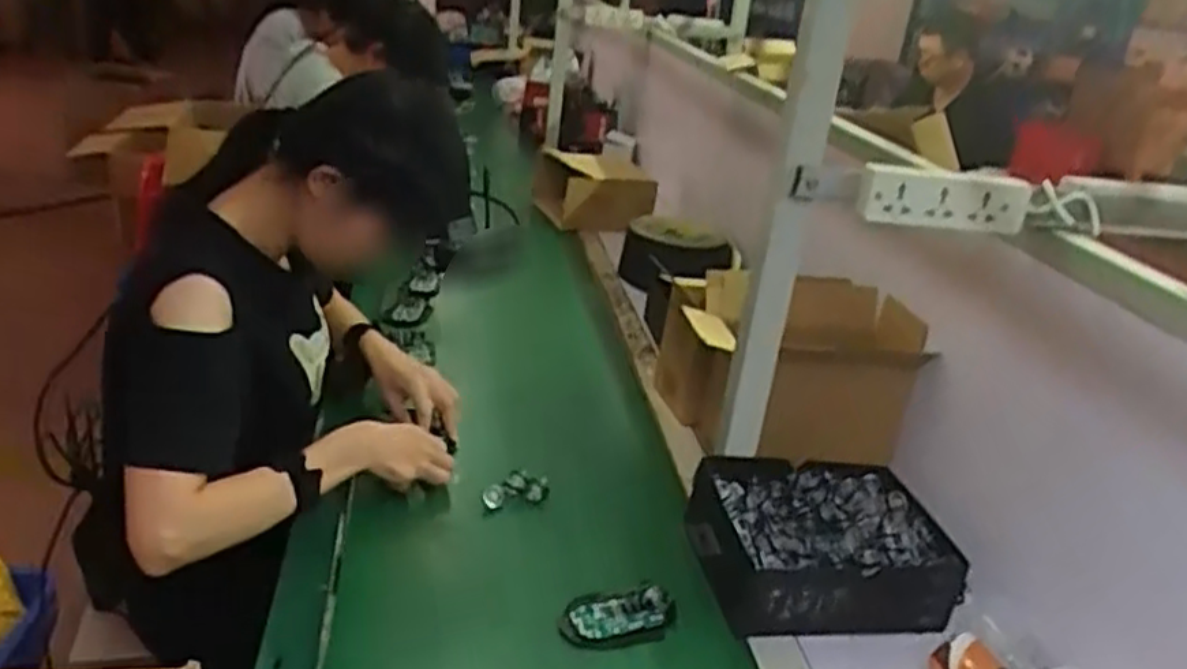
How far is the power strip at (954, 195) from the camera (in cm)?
89.6
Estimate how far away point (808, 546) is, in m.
0.92
